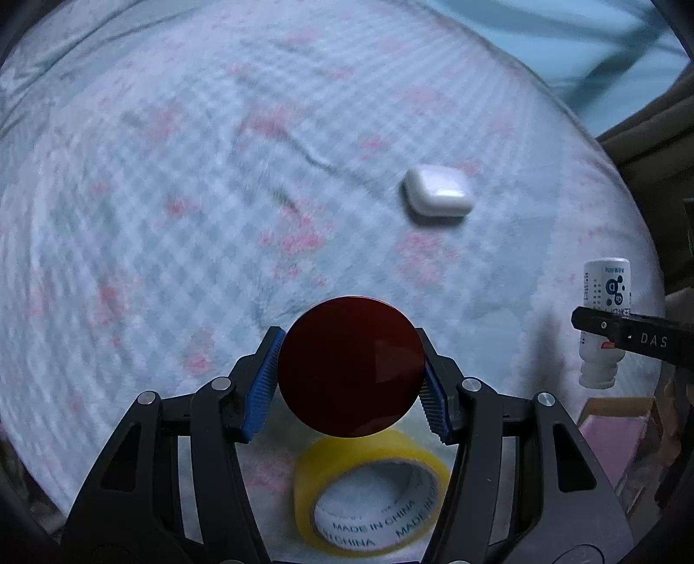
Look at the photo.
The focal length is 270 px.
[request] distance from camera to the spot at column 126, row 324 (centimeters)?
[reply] 12.9 centimeters
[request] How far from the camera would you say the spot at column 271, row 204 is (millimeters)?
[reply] 172 millimeters
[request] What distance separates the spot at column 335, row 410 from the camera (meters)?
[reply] 0.082 meters
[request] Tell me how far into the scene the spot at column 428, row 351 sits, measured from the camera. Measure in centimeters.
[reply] 9.6 centimeters
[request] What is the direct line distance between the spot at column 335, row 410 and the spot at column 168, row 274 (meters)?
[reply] 0.136 meters
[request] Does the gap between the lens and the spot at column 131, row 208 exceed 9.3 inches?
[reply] No
